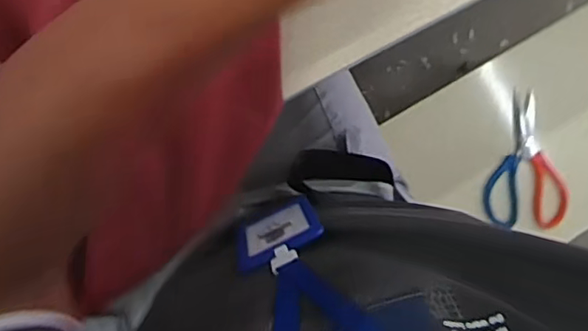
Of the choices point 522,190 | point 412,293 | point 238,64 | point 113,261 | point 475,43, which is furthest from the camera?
point 475,43

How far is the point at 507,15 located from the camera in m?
1.31

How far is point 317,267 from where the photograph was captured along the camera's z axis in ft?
1.21

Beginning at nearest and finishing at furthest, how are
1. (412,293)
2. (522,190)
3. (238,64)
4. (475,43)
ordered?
(412,293)
(238,64)
(522,190)
(475,43)

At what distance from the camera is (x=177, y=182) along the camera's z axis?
45.5cm

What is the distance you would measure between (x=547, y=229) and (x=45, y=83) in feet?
2.52

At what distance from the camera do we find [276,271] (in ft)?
1.26

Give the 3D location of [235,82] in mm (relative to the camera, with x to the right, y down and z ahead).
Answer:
(-43, -61, 419)

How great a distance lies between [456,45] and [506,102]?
551mm

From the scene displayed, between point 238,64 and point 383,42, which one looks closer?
point 238,64

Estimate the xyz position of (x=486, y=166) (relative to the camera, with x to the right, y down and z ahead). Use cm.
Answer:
(27.1, 0.2, 80.7)

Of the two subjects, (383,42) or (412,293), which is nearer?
(412,293)

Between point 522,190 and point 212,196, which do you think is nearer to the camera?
point 212,196

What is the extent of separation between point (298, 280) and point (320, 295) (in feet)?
0.11

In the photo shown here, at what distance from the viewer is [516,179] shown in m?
0.80

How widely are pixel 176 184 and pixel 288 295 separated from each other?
160mm

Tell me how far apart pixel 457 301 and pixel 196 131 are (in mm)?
231

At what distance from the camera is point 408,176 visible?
805 millimetres

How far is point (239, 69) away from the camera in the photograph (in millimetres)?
415

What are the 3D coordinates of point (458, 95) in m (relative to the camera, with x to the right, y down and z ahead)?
(0.231, -0.098, 0.806)

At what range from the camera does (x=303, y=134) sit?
694 millimetres

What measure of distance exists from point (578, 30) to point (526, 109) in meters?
0.14

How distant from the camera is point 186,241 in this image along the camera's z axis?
0.50 meters
